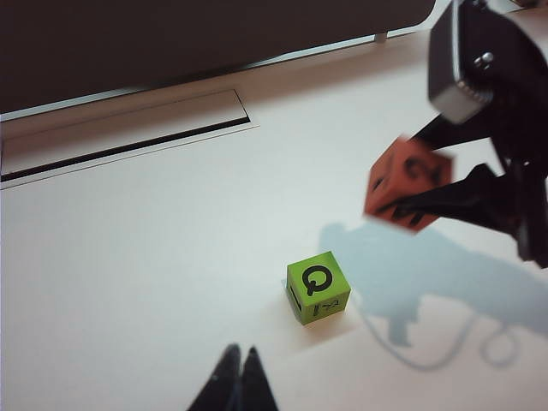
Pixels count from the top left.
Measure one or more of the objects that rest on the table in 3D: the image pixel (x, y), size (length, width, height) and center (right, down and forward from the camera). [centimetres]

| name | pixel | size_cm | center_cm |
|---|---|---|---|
| green cube | [318, 288] | [5.7, 5.2, 5.2] | [4.6, 9.5, 42.5] |

